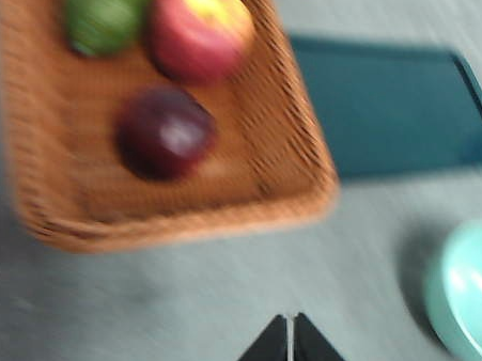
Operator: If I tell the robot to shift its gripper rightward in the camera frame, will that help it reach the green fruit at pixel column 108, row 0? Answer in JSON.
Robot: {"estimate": "no"}
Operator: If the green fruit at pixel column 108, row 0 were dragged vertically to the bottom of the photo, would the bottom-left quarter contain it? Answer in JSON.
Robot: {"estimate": "yes"}
